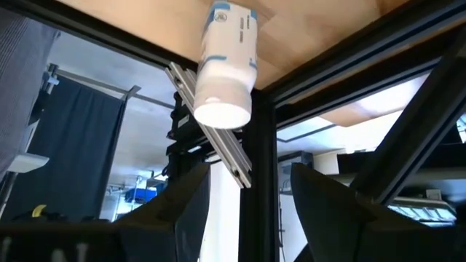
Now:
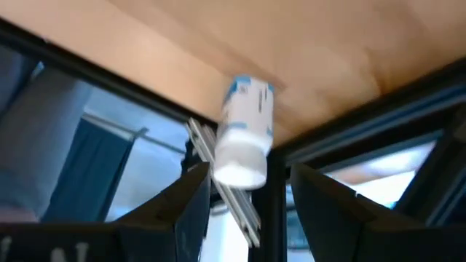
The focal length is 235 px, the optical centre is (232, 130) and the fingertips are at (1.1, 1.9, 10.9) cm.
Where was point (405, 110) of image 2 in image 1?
[405, 32]
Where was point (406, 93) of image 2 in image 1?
[408, 12]
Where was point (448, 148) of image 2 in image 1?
[444, 77]
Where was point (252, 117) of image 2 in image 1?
[232, 49]
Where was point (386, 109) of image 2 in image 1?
[386, 33]
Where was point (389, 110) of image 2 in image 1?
[389, 34]
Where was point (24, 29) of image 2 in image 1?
out of view
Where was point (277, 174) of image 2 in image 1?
[267, 119]
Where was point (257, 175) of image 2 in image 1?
[241, 112]
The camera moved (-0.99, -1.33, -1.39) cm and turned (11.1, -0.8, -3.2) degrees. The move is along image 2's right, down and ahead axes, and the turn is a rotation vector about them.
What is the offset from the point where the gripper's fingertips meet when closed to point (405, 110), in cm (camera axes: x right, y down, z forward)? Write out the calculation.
Match in image 1: (405, 32)
Lens distortion: small
With the camera's turn undone = (405, 32) rotated by (-11.1, 0.8, 3.2) degrees = (404, 91)
Shift in y = 91 - 110 = -19 px
Pixels from centre = 91 - 130 = -39 px
Depth = (focal length × move down - pixels from centre × move ahead) / shift = (235 × (-1.33) - (-39) × (-1.39)) / (-19) = (-312.55 - 54.21) / (-19) = -366.76 / (-19) = 19.3 cm
Right of the camera ≈ 14.4 cm
Down from the camera ≈ -1.7 cm
From the fingertips = (right, down, depth) - fingertips = (14.4, -1.7, 19.3) - (1.1, 1.9, 10.9) = (13.3, -3.6, 8.4) cm
Is that point where the fingertips would close? no
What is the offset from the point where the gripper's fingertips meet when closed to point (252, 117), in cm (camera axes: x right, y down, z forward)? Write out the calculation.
Match in image 1: (232, 49)
Lens distortion: small
With the camera's turn undone = (232, 49) rotated by (-11.1, 0.8, 3.2) degrees = (238, 97)
Shift in y = 97 - 117 = -20 px
Pixels from centre = 97 - 130 = -33 px
Depth = (focal length × move down - pixels from centre × move ahead) / shift = (235 × (-1.33) - (-33) × (-1.39)) / (-20) = (-312.55 - 45.87) / (-20) = -358.42 / (-20) = 17.9 cm
Right of the camera = (x - centre x) × depth / focal length = (252 - 232) × 17.9 / 235 = 1.5 cm
Down from the camera = (y - centre y) × depth / focal length = (117 - 130) × 17.9 / 235 = -1.0 cm
From the fingertips = (right, down, depth) - fingertips = (1.5, -1.0, 17.9) - (1.1, 1.9, 10.9) = (0.4, -2.9, 7.0) cm
Is that point where the fingertips would close? no
